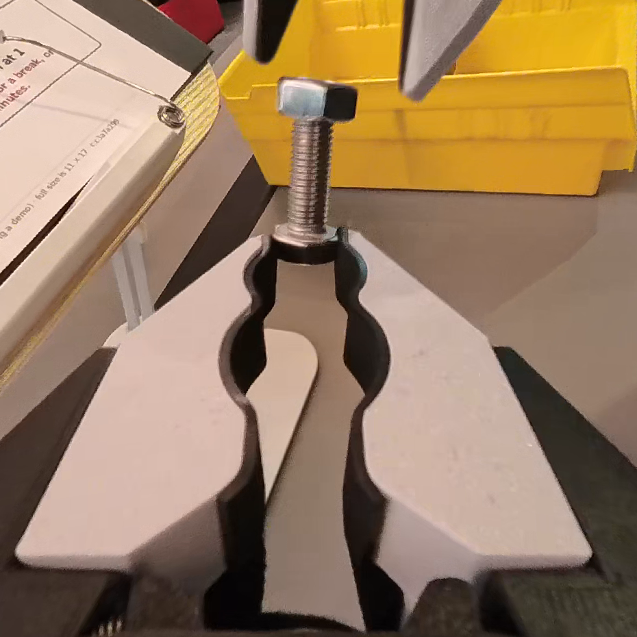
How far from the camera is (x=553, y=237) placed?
37.9cm

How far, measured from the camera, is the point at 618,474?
7.4cm

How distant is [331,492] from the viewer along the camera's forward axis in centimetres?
30.0

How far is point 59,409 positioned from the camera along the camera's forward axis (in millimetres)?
82

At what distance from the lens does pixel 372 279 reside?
0.372ft

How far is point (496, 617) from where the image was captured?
0.063 metres

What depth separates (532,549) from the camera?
0.065 metres

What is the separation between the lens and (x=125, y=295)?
0.319 meters

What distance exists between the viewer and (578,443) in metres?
0.078
